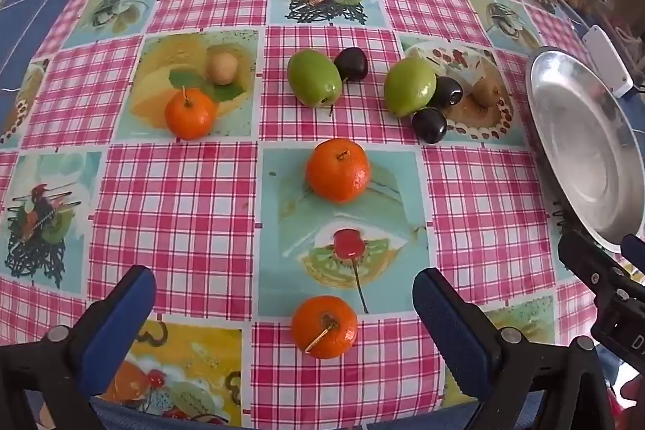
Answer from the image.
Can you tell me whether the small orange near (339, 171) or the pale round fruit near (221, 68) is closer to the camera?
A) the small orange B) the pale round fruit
A) the small orange

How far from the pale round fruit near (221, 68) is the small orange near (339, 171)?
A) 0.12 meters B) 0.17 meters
A) 0.12 meters

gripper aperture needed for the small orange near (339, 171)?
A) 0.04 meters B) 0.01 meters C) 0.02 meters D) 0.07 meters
A) 0.04 meters

